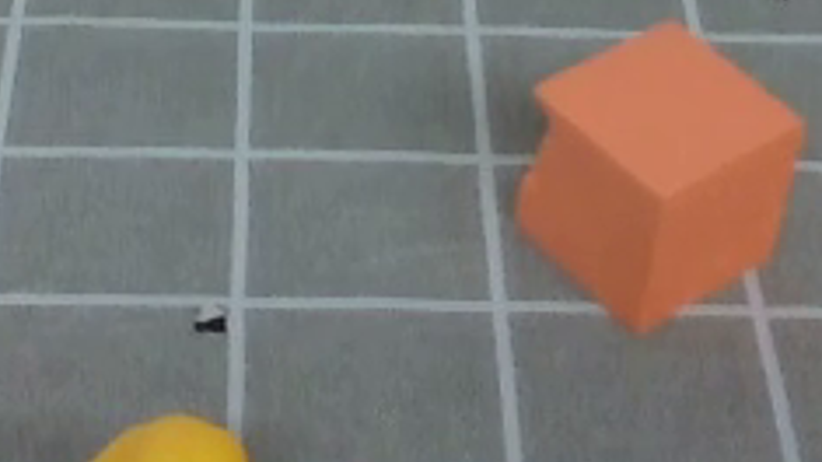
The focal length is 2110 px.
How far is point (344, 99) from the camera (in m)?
0.445
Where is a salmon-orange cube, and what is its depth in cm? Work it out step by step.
Position in the image: (659, 183)
Edge pixels: (567, 268), (740, 75)
Span in pixels = sqrt((740 - 567)^2 + (268 - 75)^2) = 259 px
Physical span ≈ 5.0 cm
Distance from the camera = focal length * physical span / span in pixels = 2110 * 5.0 / 259 = 40.7 cm
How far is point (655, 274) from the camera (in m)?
0.394
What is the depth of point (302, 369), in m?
0.388
